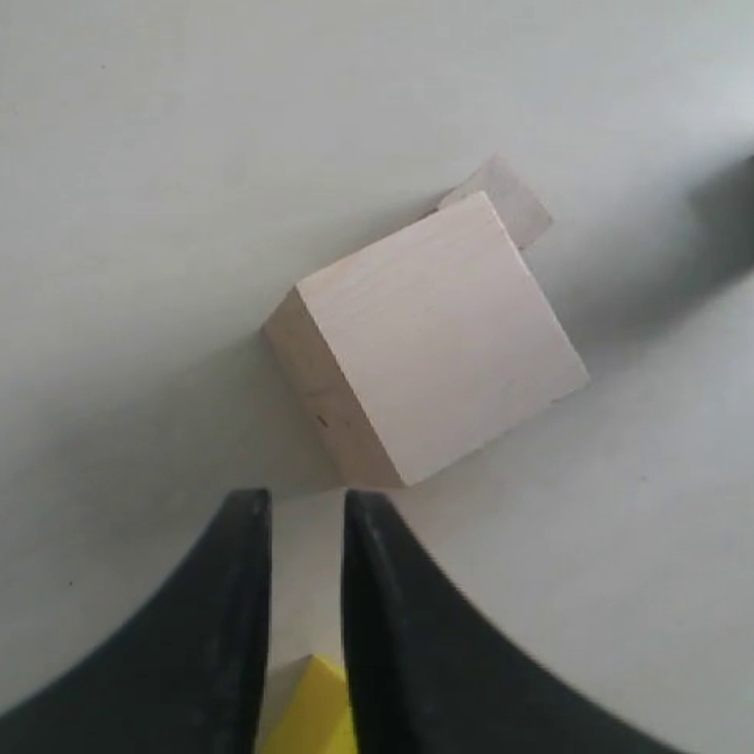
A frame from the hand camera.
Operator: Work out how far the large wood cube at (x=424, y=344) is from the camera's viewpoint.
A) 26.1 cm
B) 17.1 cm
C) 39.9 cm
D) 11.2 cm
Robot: A)
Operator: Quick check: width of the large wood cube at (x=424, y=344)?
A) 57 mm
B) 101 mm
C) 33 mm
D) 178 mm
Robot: B)
